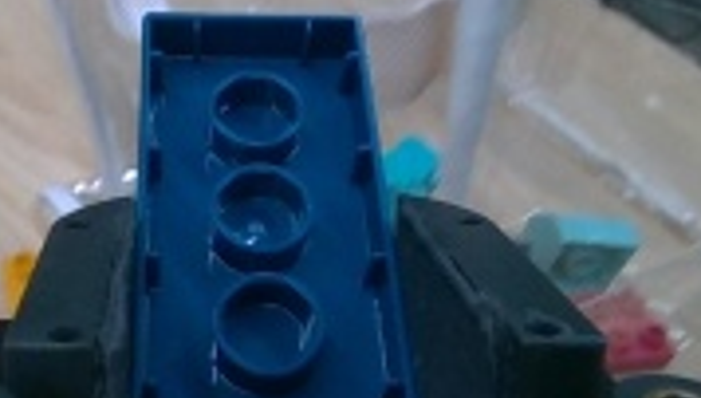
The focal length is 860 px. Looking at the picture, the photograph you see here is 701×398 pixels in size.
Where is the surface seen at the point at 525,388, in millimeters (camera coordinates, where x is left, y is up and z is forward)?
(-14, -15, 72)

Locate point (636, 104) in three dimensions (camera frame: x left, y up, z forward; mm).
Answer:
(-143, 48, 472)

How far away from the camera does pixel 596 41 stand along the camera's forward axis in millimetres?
509

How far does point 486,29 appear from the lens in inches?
6.46

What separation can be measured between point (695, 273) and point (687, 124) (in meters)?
0.11

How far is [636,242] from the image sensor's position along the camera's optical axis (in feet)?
1.15

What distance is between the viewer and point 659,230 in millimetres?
407

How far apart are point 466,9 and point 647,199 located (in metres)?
0.28

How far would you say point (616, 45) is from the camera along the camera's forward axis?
20.12 inches

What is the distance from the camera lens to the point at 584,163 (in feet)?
1.41

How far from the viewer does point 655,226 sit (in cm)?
40.8

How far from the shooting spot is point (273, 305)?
9.1 cm

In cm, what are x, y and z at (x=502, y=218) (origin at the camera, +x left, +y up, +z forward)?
(-6.4, -0.9, 39.1)

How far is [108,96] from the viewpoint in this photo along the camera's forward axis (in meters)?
0.27
